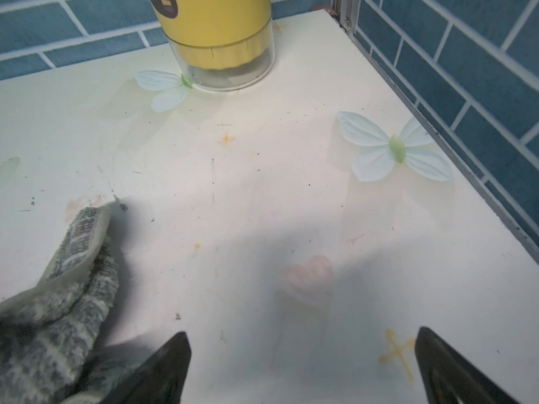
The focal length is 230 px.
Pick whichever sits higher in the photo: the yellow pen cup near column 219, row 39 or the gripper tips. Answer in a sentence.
The yellow pen cup near column 219, row 39 is higher in the photo.
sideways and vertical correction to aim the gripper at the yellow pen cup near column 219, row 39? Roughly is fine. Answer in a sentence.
The in-plane displacement between the gripper axis and the yellow pen cup near column 219, row 39 amounts to 7 cm to the left and 12 cm up.
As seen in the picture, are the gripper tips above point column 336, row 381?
Yes.
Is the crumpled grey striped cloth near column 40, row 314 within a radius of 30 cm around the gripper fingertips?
Yes
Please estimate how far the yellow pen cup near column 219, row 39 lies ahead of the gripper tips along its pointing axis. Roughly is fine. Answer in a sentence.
In the pointing direction, the distance still to close between the jaws and the yellow pen cup near column 219, row 39 is 18 cm.
